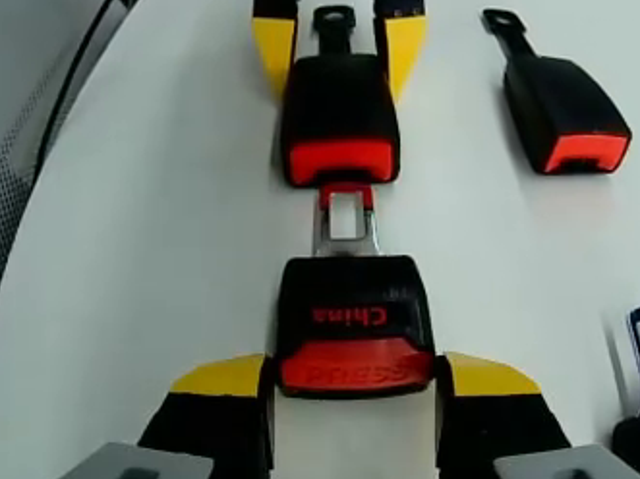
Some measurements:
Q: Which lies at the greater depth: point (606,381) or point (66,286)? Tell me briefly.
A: It would be point (66,286).
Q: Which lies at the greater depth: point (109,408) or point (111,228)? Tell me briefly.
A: It would be point (111,228).
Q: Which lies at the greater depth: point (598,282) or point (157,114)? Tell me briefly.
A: It would be point (157,114).
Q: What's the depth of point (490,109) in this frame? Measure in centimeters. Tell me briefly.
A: It's 20.4cm away.
